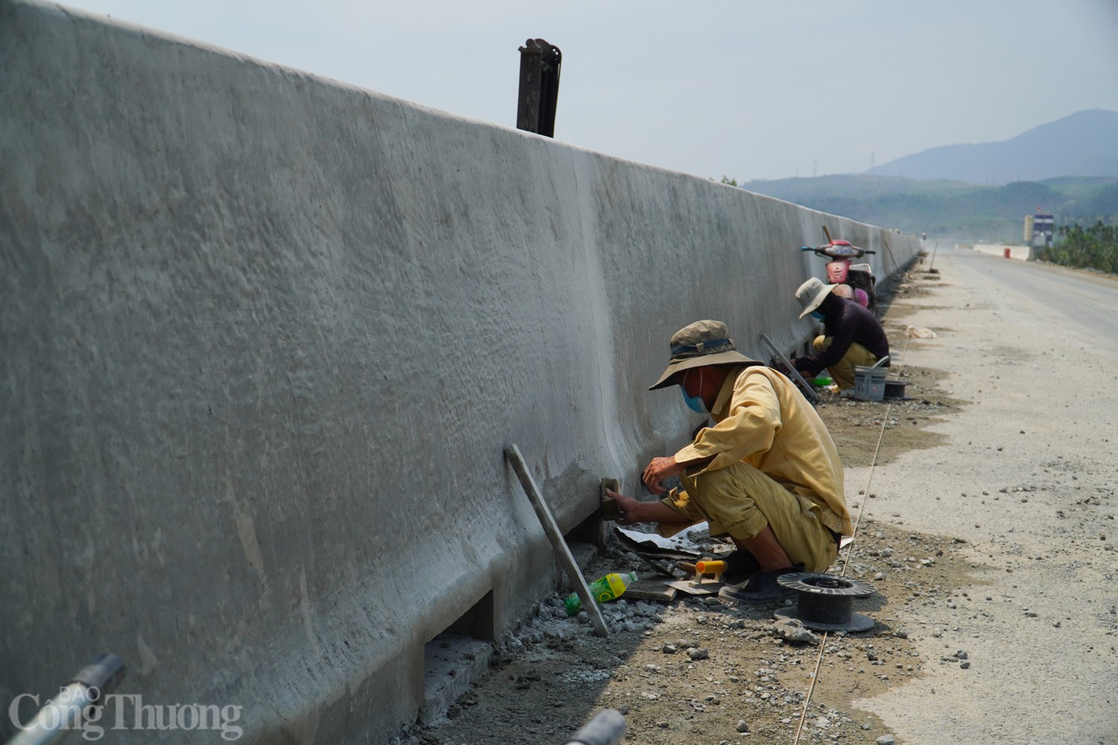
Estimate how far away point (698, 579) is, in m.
4.488
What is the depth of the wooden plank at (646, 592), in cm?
424.6
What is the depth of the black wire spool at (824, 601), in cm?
403.9
